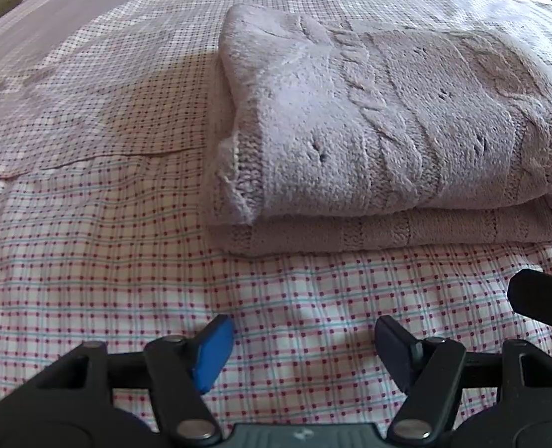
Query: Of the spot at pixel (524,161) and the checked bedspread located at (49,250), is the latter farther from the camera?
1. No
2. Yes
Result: 2.
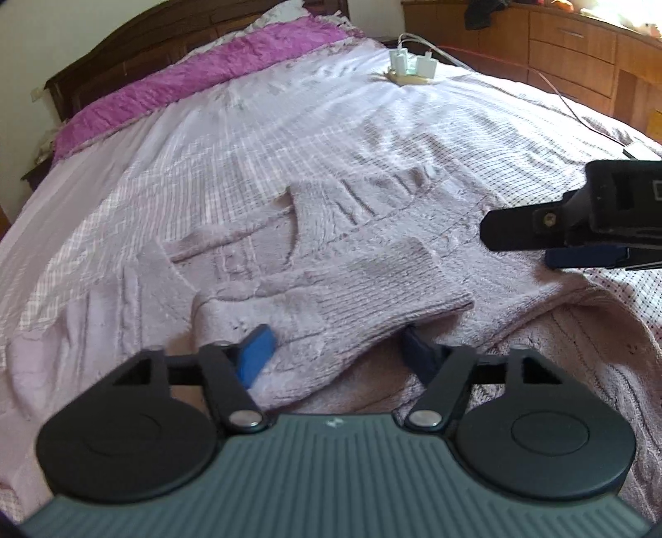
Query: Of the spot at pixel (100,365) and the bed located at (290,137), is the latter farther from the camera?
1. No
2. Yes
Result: 2.
